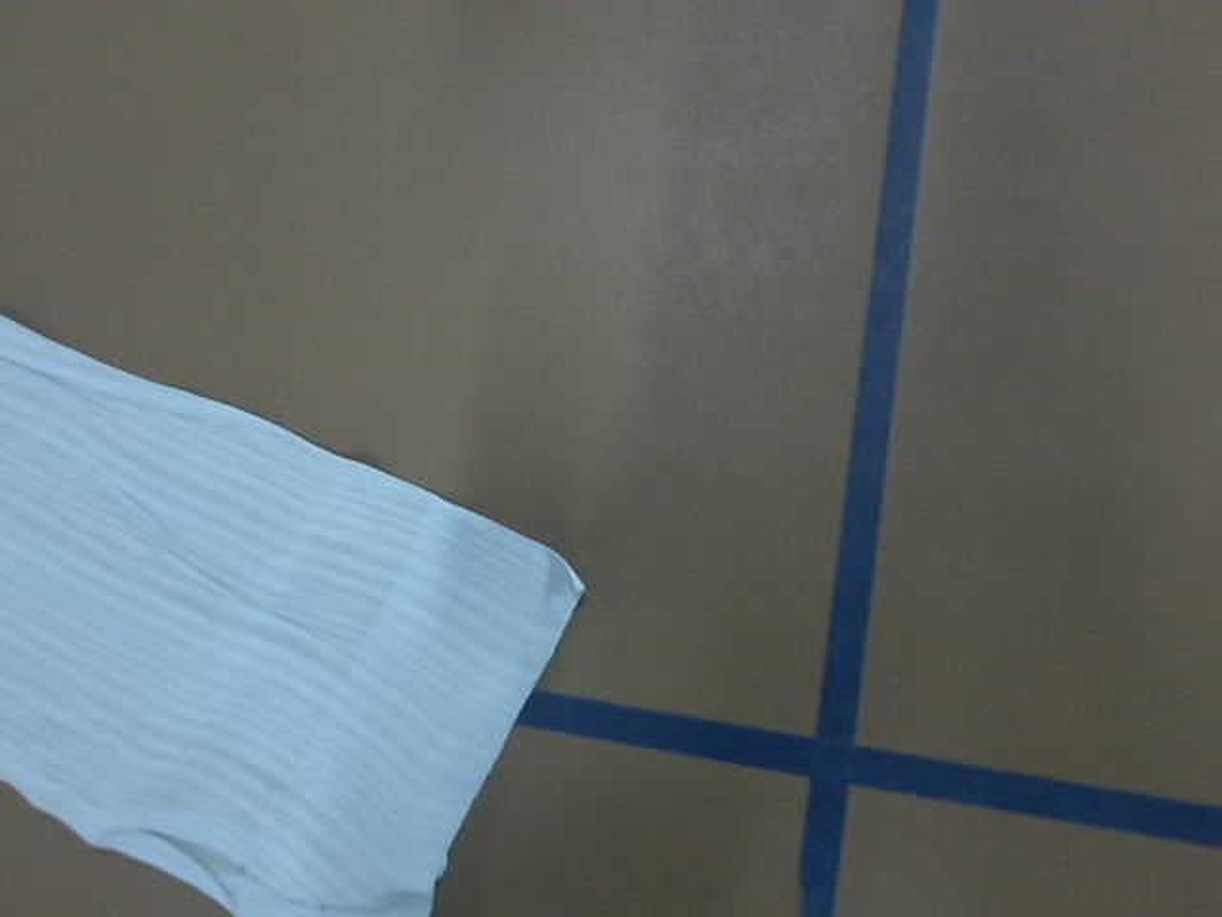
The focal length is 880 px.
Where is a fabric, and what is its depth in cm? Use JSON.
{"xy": [273, 654], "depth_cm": 24.4}
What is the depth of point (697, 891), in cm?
22.6
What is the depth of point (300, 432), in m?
0.255
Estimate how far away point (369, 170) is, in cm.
26.6
